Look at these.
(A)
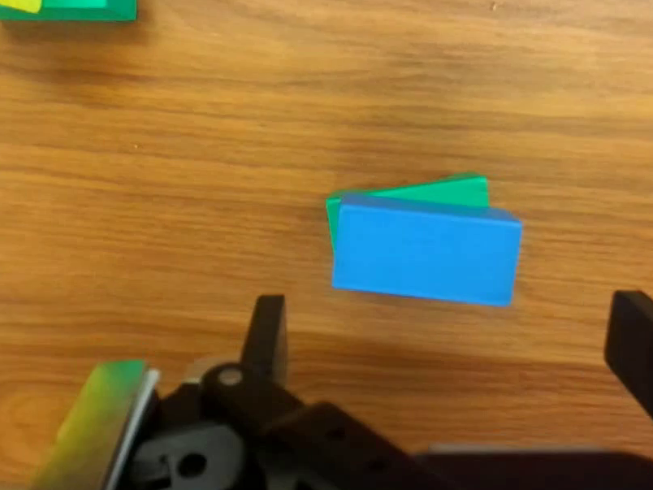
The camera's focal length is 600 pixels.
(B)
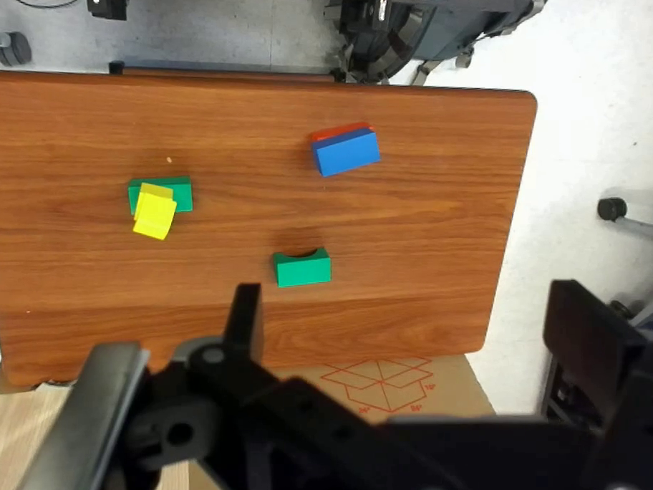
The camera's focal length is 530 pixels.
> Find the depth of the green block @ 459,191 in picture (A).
That's 23.1 cm.
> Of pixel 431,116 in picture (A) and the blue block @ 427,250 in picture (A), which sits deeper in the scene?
pixel 431,116 in picture (A)
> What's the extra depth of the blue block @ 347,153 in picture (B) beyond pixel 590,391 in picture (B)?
The blue block @ 347,153 in picture (B) is farther by 40.9 cm.
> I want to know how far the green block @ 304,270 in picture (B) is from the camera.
About 59.3 cm.
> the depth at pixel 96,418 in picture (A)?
Depth: 10.1 cm.
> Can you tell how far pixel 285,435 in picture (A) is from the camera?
Somewhere near 8.9 cm.
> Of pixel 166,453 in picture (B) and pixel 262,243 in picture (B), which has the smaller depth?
It's pixel 166,453 in picture (B).
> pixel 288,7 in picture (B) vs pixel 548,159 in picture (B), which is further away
Pixel 548,159 in picture (B) is deeper.
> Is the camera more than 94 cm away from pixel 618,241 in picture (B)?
yes
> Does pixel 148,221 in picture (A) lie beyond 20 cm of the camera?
yes
